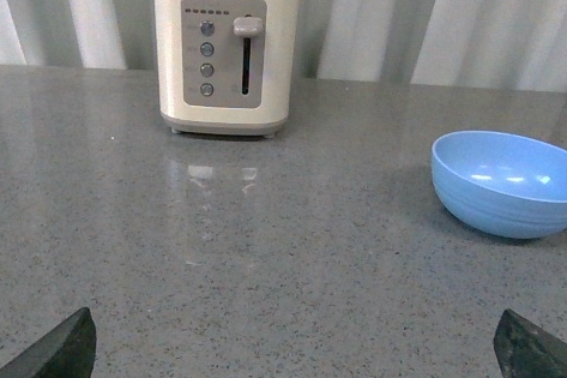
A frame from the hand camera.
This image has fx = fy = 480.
Input: Is the blue bowl at x=526, y=203 at a distance of less than 40 cm from the tips of the gripper fingers?
Output: yes
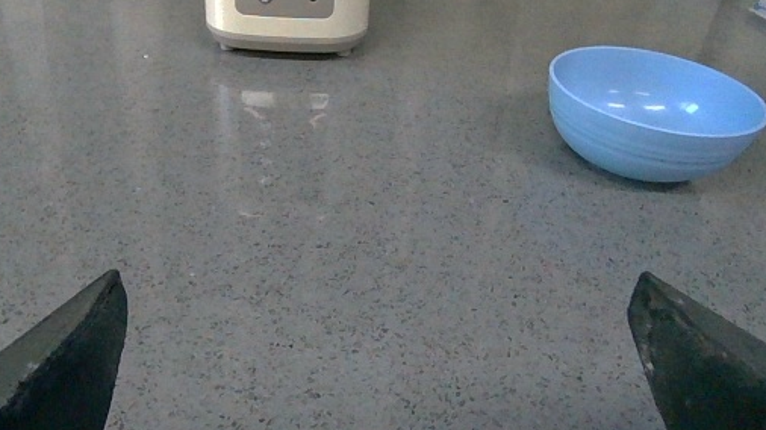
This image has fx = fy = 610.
Input: Is the blue bowl at x=635, y=127 at a distance of less than 14 cm from the tips of the gripper fingers?
Output: no
